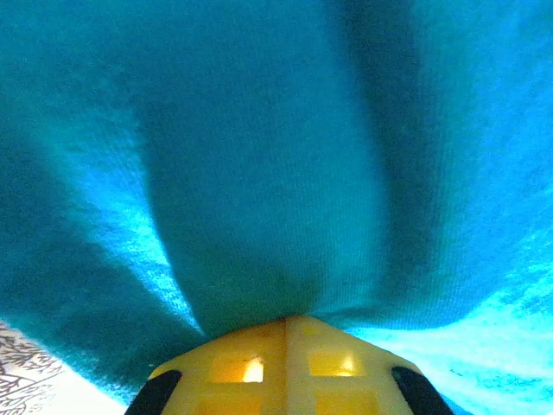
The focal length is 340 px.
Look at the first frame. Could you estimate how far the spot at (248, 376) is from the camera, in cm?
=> 7.2 cm
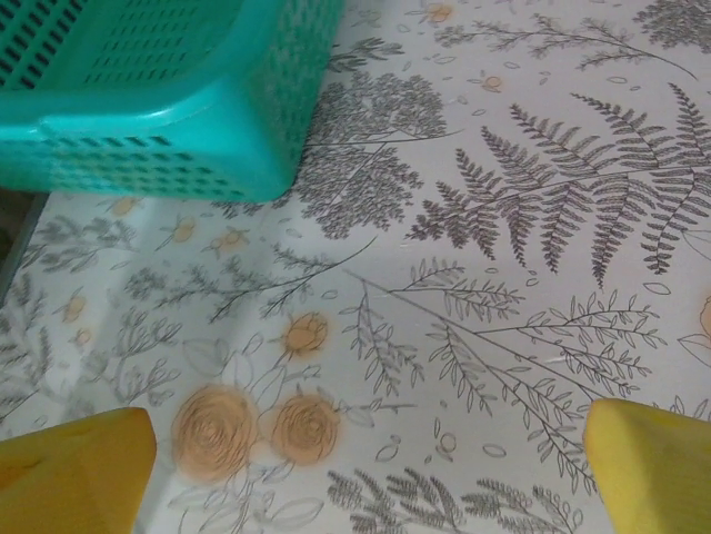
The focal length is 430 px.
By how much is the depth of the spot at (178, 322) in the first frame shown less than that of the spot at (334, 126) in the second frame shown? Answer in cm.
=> 15.7 cm
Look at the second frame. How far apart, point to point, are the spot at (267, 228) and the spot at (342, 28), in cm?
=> 14.4 cm
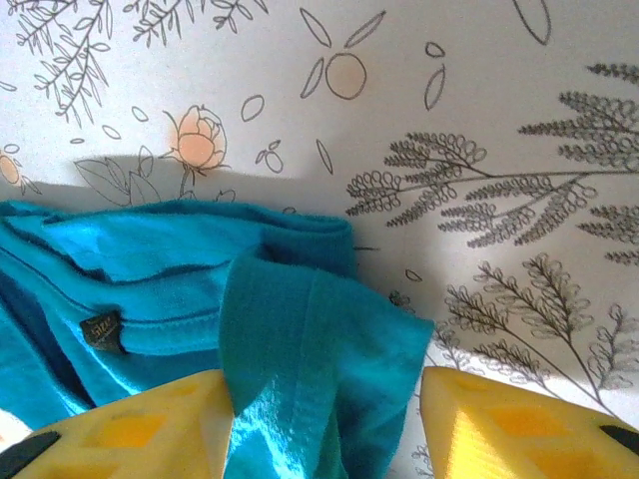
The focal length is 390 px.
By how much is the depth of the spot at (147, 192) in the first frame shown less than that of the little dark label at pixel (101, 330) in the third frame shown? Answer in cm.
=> 6.6 cm
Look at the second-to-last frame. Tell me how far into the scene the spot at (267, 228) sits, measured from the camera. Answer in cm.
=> 21.9 cm
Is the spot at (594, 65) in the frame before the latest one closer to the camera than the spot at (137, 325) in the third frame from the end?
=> no
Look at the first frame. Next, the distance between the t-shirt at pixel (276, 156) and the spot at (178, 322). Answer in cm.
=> 4.7 cm
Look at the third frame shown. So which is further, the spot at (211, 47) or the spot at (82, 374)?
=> the spot at (82, 374)
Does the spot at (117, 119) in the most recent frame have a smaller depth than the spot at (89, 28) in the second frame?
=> yes
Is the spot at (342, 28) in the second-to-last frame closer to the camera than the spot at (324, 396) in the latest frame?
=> no
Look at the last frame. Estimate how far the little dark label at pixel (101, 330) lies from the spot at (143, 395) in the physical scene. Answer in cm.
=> 6.6 cm
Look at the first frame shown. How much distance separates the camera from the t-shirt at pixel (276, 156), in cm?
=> 6.6 cm
